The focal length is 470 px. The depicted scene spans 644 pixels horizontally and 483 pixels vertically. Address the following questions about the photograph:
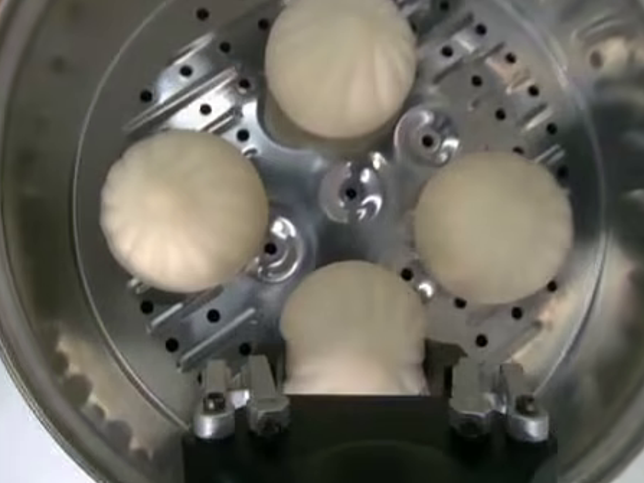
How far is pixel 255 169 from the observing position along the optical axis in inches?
9.77

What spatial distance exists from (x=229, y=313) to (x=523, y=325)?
0.518 feet

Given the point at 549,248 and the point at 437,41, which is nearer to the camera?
the point at 549,248

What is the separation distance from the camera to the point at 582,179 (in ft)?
0.774

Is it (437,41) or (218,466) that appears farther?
(437,41)

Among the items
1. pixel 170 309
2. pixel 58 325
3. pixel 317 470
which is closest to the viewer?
pixel 317 470

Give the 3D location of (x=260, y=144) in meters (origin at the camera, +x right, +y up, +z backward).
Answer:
(-0.032, 0.051, -0.249)

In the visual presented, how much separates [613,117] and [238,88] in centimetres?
18.9

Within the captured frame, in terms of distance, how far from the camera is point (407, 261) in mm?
247

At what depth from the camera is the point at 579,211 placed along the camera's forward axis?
235 mm

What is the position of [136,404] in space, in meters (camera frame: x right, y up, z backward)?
(-0.087, -0.076, -0.222)

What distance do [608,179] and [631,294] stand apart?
6.0 cm

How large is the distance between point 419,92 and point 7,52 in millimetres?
187

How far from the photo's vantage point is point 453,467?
0.131 meters

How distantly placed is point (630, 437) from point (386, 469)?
0.109 meters

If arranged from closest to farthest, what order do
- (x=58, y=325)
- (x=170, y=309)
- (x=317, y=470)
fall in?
(x=317, y=470) → (x=58, y=325) → (x=170, y=309)

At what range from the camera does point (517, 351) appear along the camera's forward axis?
0.838 ft

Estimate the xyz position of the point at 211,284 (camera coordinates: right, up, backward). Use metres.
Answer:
(-0.051, -0.020, -0.220)

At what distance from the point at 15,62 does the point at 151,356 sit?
14.2cm

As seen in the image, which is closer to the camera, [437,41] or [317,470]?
[317,470]

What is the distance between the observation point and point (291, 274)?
0.245 metres

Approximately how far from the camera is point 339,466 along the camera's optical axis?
0.430ft

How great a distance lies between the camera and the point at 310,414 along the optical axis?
155 millimetres
